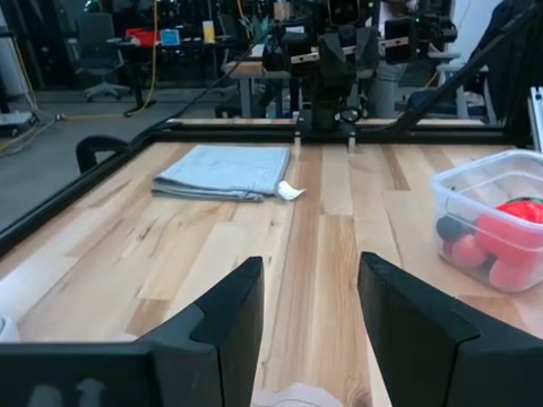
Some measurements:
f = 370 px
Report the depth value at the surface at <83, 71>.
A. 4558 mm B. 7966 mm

A

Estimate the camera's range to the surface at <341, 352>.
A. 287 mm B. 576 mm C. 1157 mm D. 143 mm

A

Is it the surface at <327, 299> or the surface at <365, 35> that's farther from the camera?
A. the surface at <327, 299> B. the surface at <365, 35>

B

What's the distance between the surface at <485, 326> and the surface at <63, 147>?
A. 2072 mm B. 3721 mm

B

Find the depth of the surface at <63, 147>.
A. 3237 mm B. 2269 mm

A

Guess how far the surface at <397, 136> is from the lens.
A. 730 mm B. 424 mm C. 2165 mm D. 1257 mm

A

